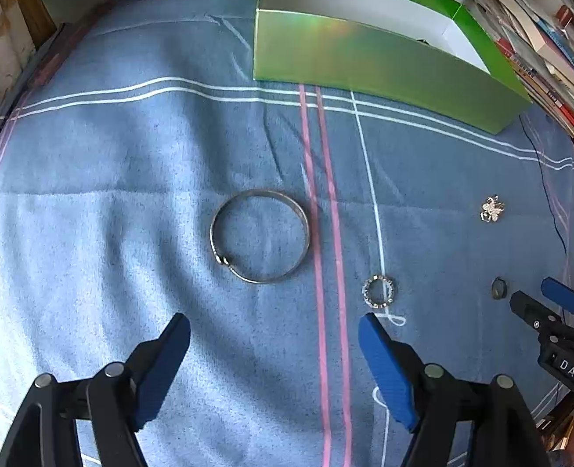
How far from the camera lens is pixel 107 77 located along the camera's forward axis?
19.0 cm

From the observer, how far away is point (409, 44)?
149 mm

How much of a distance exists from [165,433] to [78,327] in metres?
0.092

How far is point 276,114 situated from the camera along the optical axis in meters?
0.196

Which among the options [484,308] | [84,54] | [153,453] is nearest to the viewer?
[153,453]

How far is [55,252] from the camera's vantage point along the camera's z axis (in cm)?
14.6

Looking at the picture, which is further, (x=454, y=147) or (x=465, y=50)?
(x=465, y=50)

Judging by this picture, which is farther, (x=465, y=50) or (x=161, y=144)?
(x=465, y=50)

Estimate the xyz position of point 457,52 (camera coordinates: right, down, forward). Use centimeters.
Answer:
(24.7, -26.0, 26.3)

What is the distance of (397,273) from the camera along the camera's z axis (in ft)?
0.570

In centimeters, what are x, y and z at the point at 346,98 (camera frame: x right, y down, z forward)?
(5.2, -11.7, 21.1)

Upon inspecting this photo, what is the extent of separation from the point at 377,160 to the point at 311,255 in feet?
0.306

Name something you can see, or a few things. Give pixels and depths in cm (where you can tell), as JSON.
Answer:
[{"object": "silver bangle", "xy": [260, 236]}, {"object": "small beaded ring", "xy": [380, 291]}, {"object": "green box", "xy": [383, 60], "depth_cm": 17.2}, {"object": "blue cloth", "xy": [142, 212], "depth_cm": 16.3}]

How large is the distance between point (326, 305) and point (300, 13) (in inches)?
7.58

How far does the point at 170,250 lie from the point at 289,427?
134mm

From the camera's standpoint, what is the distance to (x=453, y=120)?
0.227 metres

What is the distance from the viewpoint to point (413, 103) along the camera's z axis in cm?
21.6

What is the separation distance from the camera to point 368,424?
14.2 centimetres
